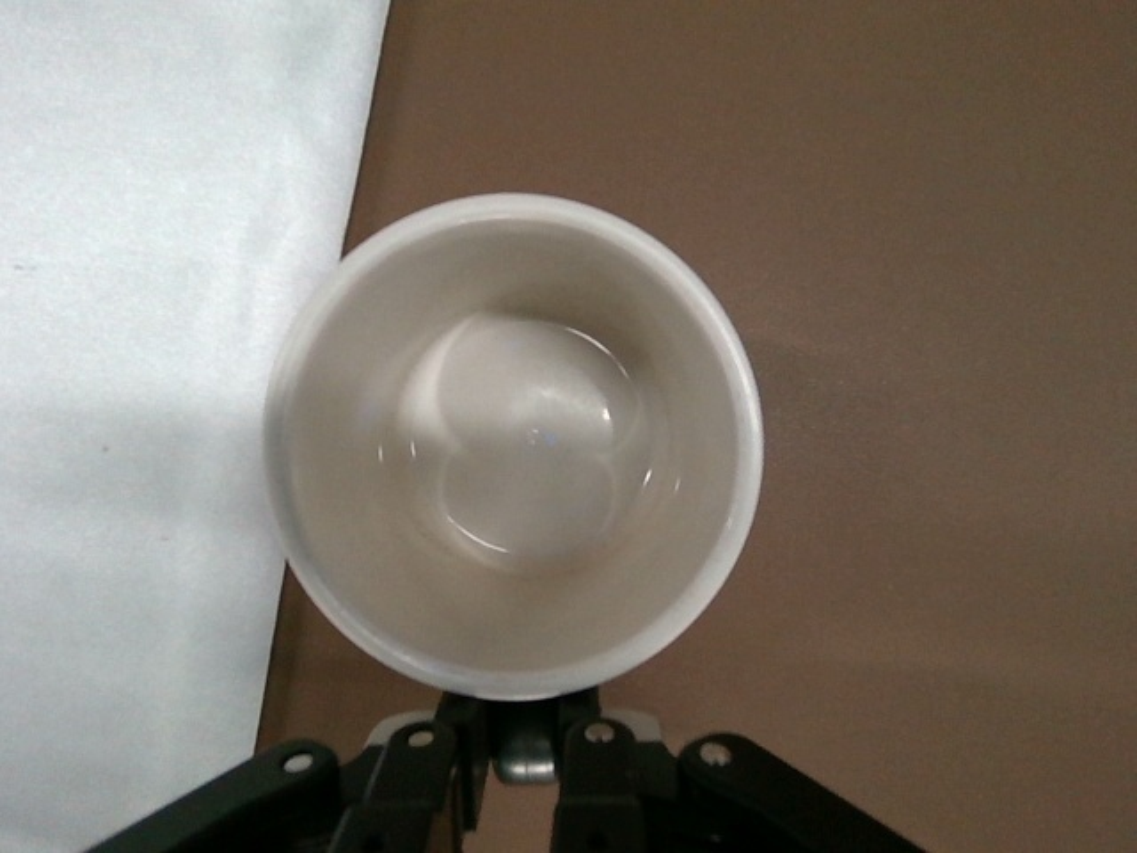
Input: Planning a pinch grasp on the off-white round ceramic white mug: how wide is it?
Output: approx. 0.095 meters
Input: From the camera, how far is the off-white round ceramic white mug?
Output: approx. 0.196 meters
